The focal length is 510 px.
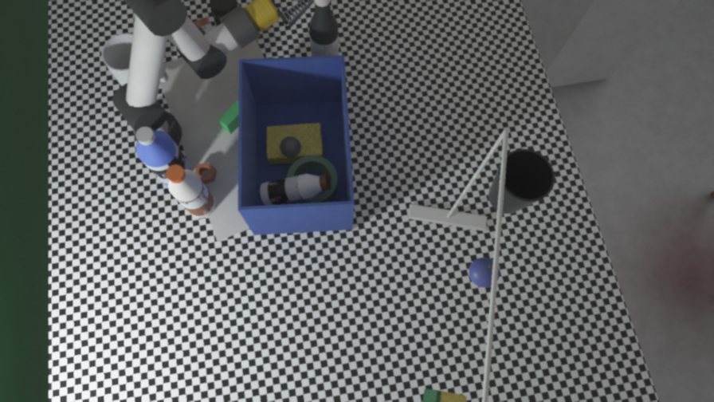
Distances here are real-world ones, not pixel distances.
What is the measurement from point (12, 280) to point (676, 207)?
200.6cm

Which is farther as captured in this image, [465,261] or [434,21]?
[434,21]

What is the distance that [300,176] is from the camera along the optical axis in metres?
0.975

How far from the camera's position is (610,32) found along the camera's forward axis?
166.6 centimetres

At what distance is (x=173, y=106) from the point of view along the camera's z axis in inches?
44.43

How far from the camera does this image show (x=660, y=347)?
1.669 metres

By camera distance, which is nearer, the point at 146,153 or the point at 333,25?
the point at 146,153

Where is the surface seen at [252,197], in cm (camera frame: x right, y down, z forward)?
(-20.6, -0.7, 100.9)

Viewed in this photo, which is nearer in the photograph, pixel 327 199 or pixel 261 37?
pixel 327 199

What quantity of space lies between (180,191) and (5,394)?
53.3cm

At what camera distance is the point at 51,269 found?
3.313 feet

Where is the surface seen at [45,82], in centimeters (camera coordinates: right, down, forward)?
(-82.1, -31.2, 135.6)

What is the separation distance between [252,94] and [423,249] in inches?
18.96

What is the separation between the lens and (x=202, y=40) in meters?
0.964

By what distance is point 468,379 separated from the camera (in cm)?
96.6

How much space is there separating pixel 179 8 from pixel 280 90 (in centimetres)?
30.3

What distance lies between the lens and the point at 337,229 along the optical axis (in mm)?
1040

